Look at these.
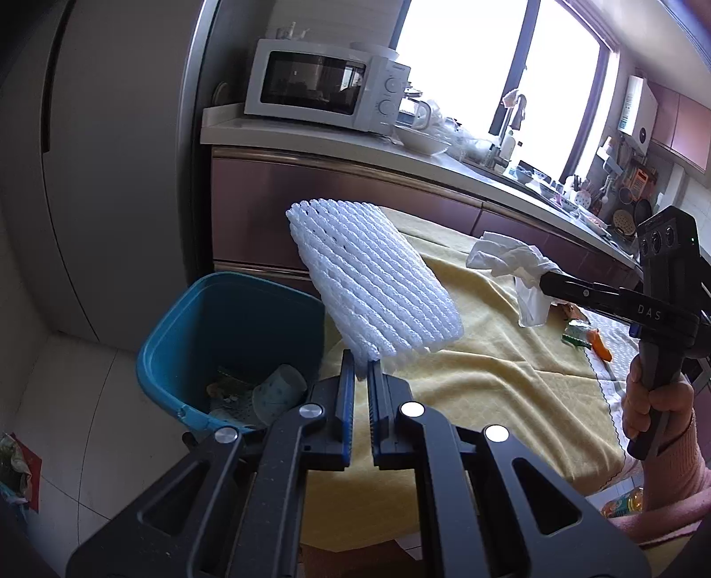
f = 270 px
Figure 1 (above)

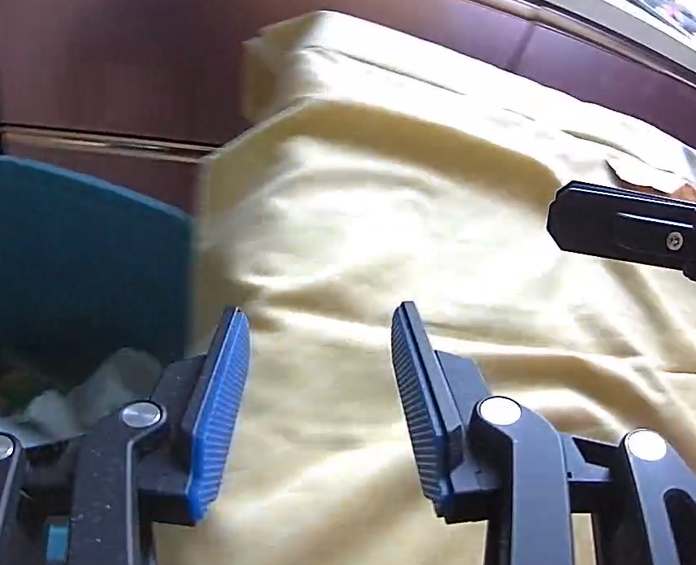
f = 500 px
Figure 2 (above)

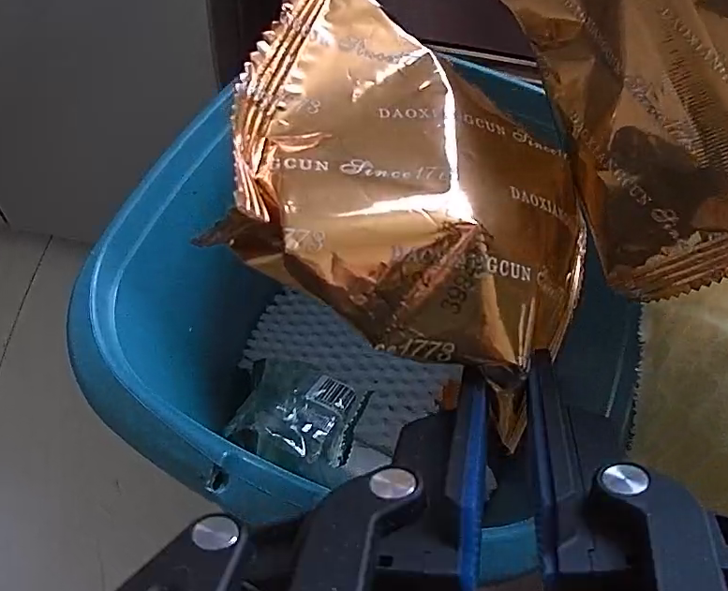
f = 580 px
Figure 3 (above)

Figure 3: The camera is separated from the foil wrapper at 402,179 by 0.107 meters.
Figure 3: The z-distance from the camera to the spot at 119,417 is 0.161 meters.
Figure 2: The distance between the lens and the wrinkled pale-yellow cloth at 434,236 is 0.239 meters.
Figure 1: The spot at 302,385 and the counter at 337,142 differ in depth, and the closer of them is the spot at 302,385.
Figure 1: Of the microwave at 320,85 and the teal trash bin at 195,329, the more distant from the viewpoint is the microwave.
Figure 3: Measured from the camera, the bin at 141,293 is 0.212 meters away.
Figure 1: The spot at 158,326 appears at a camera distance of 0.237 meters.
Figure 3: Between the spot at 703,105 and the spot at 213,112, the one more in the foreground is the spot at 703,105.
